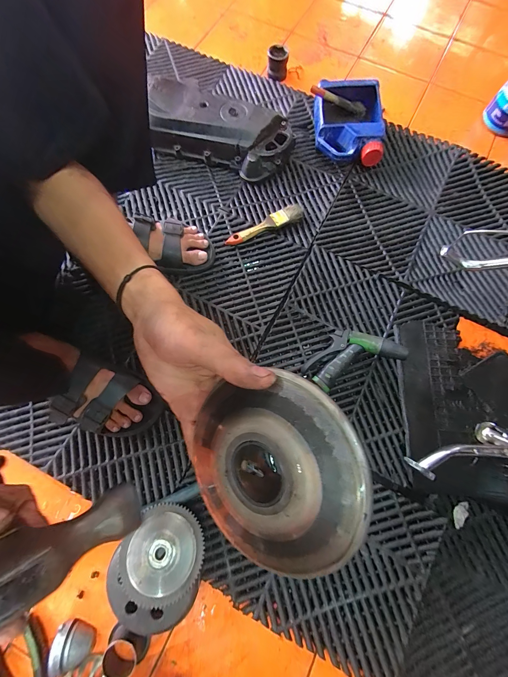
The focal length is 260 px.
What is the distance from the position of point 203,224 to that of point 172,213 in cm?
7.2

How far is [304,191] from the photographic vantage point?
1.952 ft

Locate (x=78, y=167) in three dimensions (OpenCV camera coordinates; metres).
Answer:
(-0.189, -0.184, 0.285)

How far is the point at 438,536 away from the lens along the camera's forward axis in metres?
0.40

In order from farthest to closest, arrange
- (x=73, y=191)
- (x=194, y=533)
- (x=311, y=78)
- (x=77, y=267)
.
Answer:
1. (x=311, y=78)
2. (x=77, y=267)
3. (x=194, y=533)
4. (x=73, y=191)

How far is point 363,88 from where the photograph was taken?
1.870 feet

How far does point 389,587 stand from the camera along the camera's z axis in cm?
39.6

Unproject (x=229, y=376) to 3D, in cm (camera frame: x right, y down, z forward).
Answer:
(-1.5, 2.4, 16.4)

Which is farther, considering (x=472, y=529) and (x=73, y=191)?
(x=472, y=529)

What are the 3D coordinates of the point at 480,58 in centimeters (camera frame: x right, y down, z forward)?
(66.2, -81.9, 77.3)

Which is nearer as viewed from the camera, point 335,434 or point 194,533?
point 335,434

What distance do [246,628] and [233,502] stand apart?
0.38m

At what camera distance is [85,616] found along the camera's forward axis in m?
0.39

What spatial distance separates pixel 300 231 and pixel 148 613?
2.230 feet

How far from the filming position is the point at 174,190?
1.926 feet

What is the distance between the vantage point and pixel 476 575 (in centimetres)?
41.2

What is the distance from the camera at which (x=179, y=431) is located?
0.46 m

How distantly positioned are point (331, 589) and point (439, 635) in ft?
0.54

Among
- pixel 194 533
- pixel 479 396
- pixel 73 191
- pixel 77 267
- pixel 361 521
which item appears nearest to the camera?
pixel 361 521

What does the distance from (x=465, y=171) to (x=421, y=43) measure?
459mm

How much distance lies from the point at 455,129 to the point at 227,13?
70.8 cm

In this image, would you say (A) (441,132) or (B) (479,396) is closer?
(B) (479,396)

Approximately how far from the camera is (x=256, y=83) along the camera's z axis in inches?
26.64
